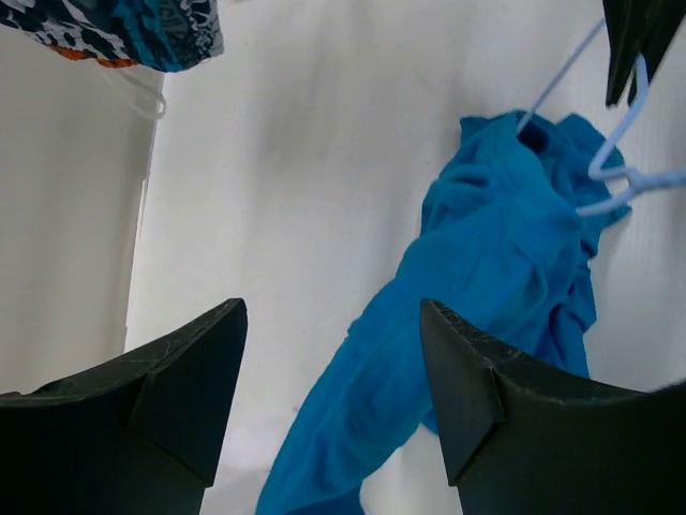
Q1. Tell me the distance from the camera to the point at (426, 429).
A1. 0.418 meters

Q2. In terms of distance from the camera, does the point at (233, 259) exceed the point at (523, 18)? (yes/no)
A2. Yes

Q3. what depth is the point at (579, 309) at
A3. 0.340 meters

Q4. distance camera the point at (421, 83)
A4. 0.458 meters

